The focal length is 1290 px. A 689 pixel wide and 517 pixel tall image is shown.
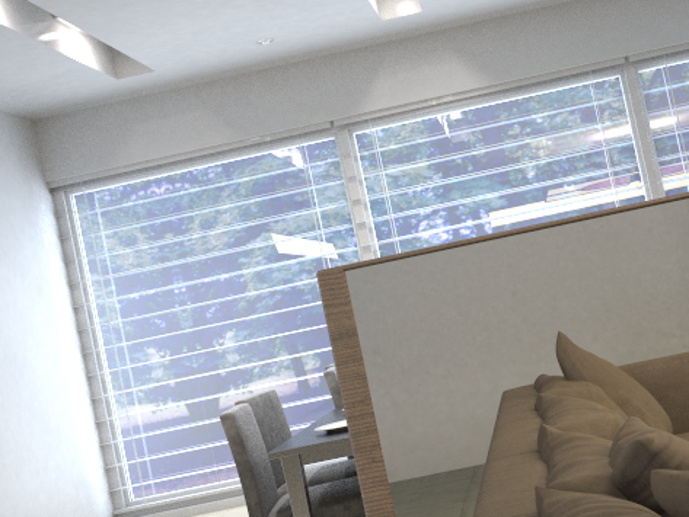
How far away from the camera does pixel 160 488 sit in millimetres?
7929

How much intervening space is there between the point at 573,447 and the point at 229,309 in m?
6.88

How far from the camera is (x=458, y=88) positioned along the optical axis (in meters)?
7.54

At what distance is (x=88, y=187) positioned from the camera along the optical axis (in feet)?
26.2

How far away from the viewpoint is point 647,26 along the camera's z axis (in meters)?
7.38

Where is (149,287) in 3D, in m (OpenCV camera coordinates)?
(-1.18, 0.18, 7.96)

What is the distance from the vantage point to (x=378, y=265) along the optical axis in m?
1.08

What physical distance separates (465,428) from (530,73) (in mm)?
6596

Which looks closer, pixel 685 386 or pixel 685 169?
pixel 685 386

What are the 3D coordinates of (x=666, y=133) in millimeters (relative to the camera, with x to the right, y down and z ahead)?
(1913, -745, 7522)

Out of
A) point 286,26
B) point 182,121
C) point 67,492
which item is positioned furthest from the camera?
point 182,121

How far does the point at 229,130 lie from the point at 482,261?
6.75 metres

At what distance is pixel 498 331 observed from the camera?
107 centimetres

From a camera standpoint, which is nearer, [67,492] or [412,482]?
[412,482]

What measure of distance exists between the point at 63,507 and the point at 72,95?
228cm

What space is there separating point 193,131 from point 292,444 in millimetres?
4288

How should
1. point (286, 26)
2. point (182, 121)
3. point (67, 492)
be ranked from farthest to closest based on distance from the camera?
point (182, 121), point (67, 492), point (286, 26)

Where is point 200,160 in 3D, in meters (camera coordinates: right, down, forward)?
(-0.86, -0.59, 7.81)

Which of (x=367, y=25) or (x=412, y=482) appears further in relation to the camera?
(x=367, y=25)

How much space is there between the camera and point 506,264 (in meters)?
1.07

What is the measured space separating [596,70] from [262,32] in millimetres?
2053

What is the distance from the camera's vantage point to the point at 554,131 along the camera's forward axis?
753 centimetres

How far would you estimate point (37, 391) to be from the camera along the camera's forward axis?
7117 millimetres
